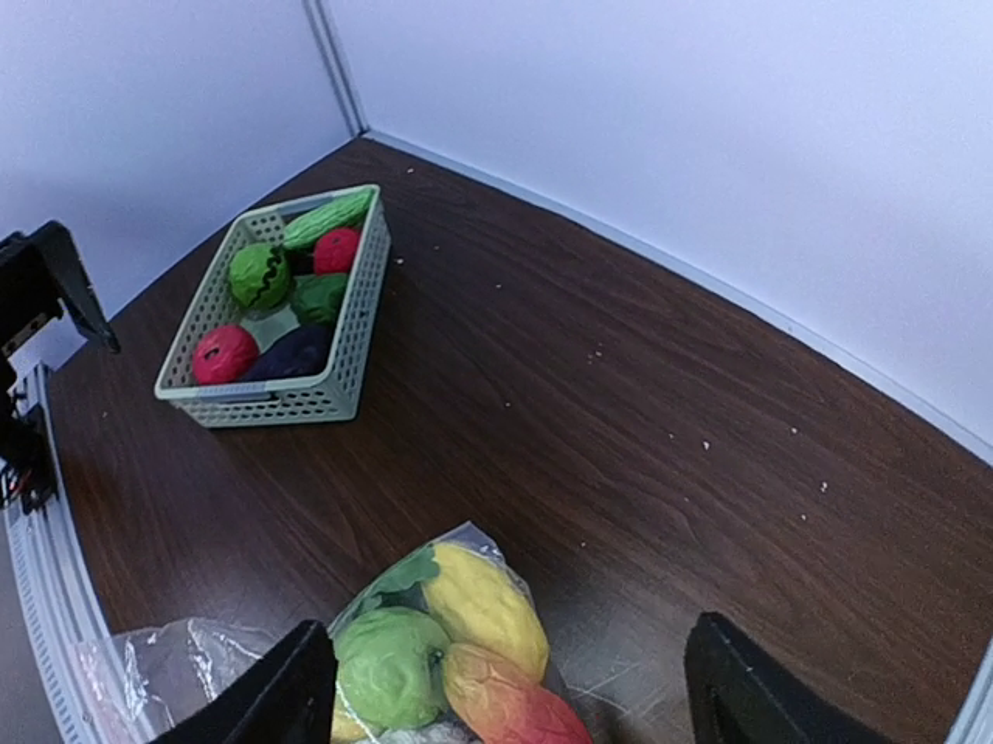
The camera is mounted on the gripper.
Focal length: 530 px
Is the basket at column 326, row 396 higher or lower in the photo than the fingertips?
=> Higher.
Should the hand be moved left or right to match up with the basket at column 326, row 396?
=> left
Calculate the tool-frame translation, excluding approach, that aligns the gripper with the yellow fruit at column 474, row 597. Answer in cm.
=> left by 2, down by 17
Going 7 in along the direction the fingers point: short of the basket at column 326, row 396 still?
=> Yes.
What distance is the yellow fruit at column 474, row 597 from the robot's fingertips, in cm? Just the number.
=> 23
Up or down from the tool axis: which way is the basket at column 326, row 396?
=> down
